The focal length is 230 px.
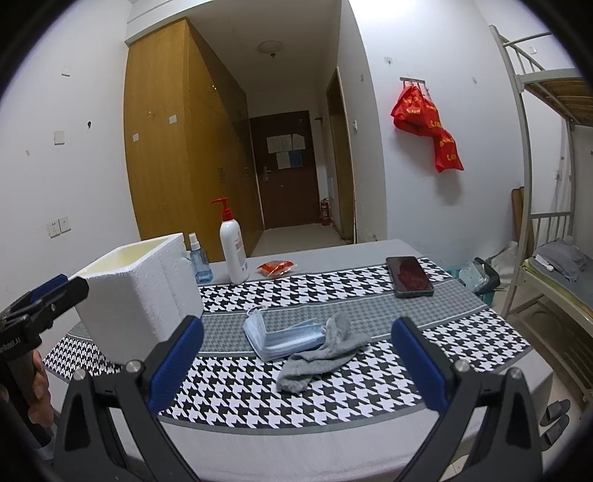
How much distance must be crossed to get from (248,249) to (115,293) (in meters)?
2.643

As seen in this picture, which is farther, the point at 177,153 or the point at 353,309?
the point at 177,153

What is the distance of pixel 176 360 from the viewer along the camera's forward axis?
0.076 metres

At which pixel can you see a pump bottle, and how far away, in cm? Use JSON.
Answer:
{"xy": [232, 246], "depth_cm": 48.5}

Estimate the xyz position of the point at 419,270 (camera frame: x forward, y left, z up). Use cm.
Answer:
(42.8, -25.7, -3.9)

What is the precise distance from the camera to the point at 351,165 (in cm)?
204.4

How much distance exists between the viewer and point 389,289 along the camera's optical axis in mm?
407

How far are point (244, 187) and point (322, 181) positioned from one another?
1509mm

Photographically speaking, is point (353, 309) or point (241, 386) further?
point (353, 309)

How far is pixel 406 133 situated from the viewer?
1177 mm

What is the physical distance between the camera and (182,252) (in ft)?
1.192

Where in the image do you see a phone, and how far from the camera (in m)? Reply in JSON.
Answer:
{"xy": [408, 276], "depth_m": 0.418}

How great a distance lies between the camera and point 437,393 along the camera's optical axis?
5.7cm

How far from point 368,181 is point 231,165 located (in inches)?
59.70

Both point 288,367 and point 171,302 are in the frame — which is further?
point 171,302

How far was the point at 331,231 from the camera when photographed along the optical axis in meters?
3.514

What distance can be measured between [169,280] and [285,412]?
0.242 metres

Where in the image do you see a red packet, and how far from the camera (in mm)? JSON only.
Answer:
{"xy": [275, 267], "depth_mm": 520}

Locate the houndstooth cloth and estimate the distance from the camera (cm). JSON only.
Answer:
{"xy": [370, 392], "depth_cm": 21.0}

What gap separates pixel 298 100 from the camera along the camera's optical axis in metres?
3.319

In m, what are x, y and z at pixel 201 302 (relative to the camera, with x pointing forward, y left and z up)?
(0.410, 0.187, -0.097)
